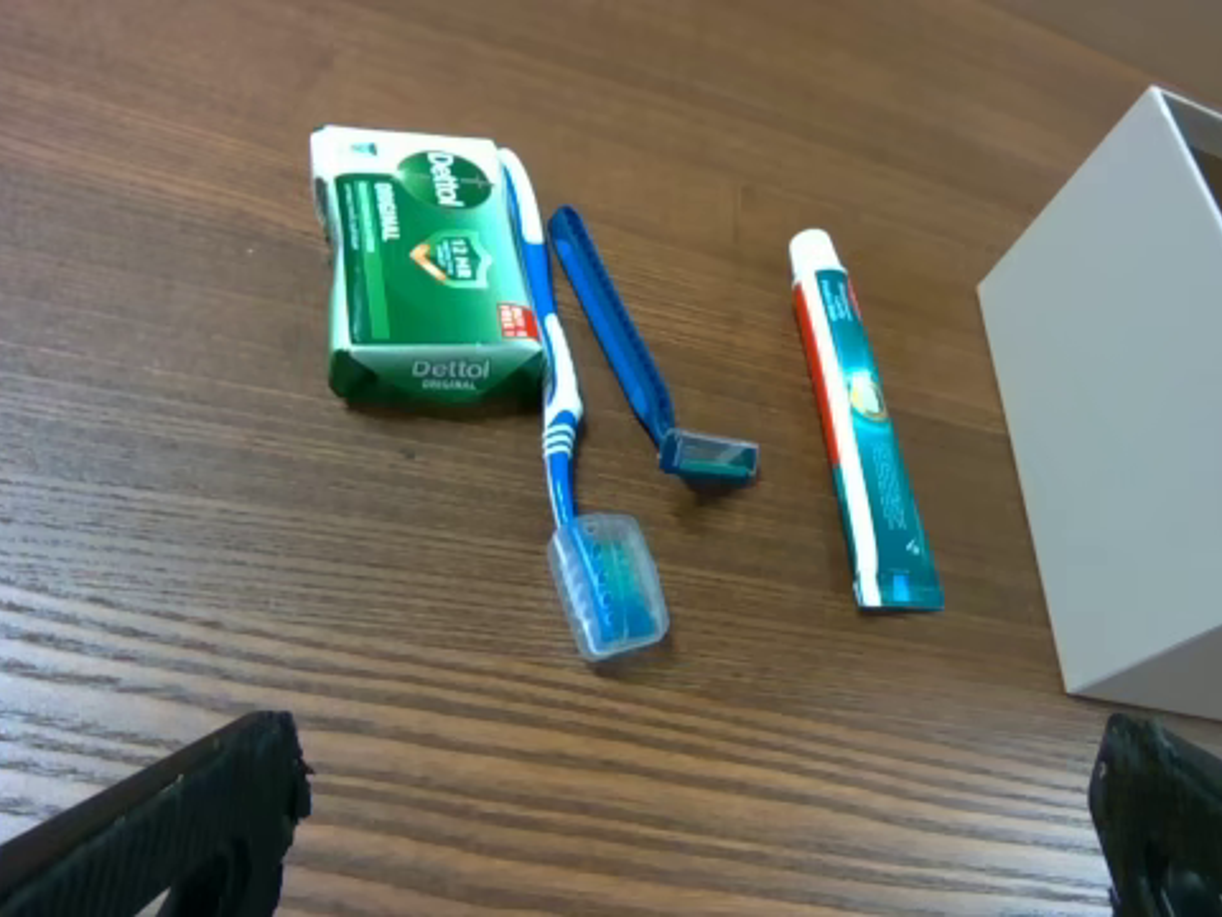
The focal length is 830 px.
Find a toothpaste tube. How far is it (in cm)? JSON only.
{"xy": [866, 419], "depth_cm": 26.8}
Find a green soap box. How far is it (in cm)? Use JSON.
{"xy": [416, 268], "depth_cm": 22.2}
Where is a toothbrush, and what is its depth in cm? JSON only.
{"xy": [566, 406], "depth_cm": 23.5}
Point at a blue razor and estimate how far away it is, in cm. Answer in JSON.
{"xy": [637, 357], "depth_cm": 26.1}
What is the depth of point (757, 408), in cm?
27.9
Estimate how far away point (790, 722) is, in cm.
22.2
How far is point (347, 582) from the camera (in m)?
0.200
